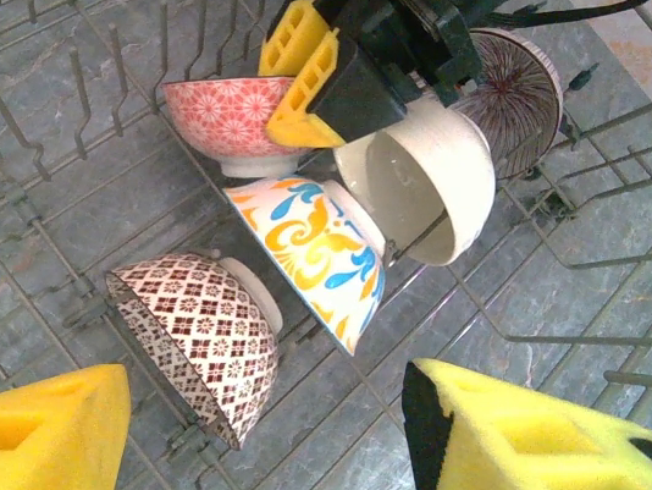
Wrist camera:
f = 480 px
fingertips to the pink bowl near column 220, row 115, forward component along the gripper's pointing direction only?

18.2 centimetres

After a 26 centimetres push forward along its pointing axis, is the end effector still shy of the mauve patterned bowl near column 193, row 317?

No

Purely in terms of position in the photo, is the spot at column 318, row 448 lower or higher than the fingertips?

Lower

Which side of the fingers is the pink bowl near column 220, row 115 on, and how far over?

2.5 centimetres left

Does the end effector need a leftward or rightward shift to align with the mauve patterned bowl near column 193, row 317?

Left

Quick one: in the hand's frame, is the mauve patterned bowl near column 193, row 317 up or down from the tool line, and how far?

6.8 centimetres down

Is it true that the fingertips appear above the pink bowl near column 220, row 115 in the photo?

No

